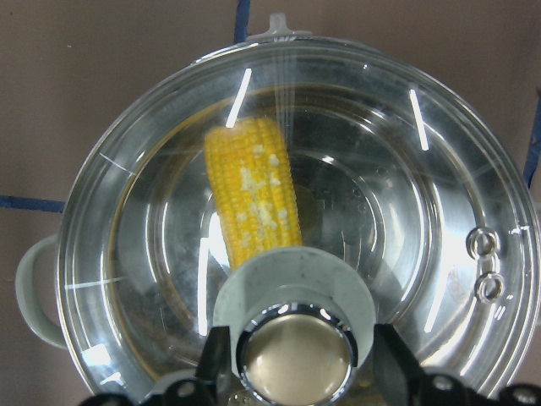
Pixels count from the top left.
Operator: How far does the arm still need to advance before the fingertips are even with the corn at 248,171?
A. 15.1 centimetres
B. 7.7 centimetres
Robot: B
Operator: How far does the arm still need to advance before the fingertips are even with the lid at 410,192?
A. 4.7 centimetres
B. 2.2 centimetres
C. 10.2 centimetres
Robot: C
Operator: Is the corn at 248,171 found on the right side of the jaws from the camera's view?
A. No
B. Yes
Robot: A
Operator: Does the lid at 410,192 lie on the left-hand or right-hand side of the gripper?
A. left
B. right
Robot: B
